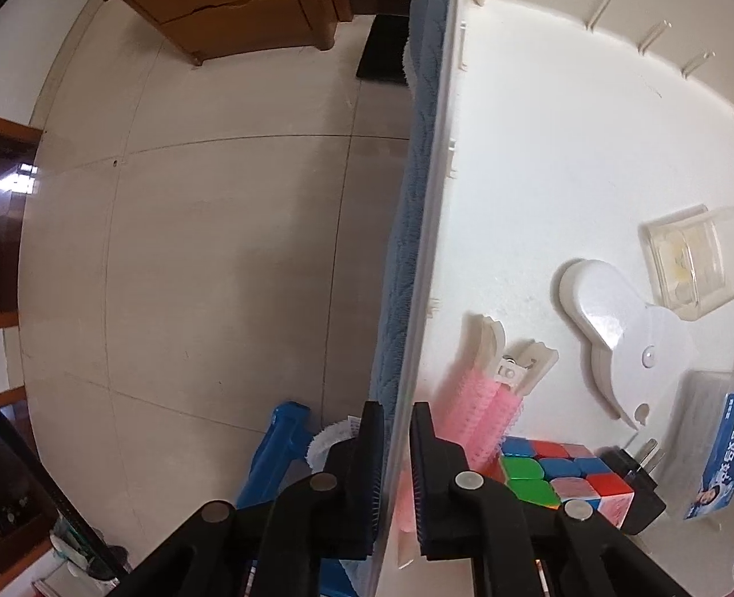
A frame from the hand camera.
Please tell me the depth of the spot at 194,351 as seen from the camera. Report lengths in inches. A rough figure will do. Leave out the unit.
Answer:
42
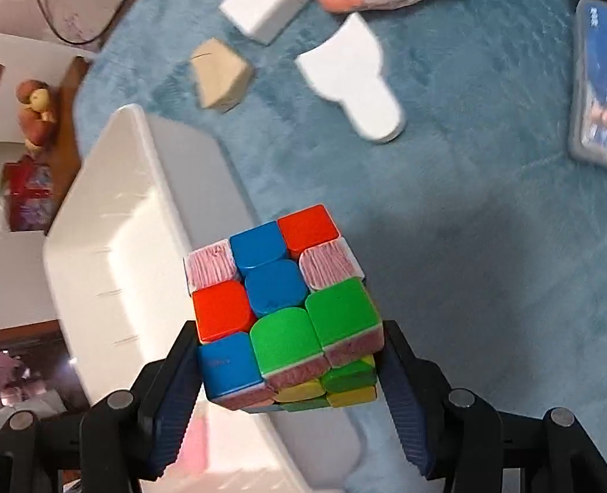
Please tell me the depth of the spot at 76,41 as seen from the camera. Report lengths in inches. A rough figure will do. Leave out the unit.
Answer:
37
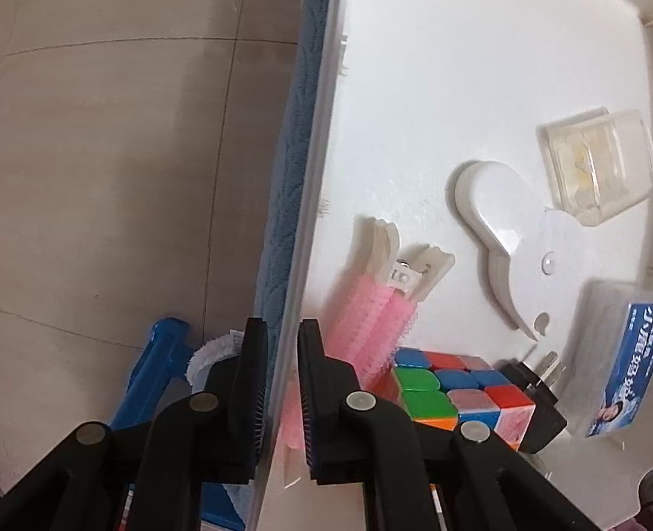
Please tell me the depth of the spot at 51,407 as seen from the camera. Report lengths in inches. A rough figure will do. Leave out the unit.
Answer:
38
